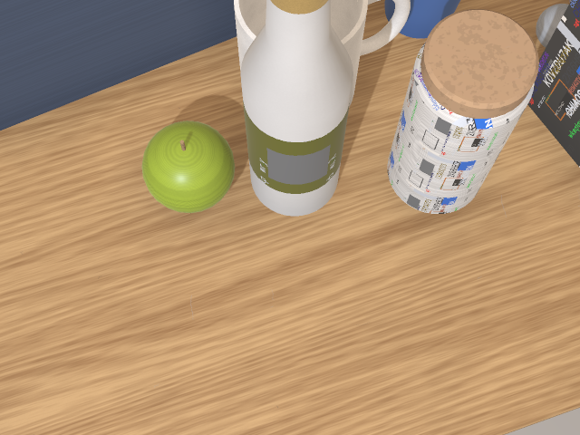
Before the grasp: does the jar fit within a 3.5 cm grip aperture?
nope

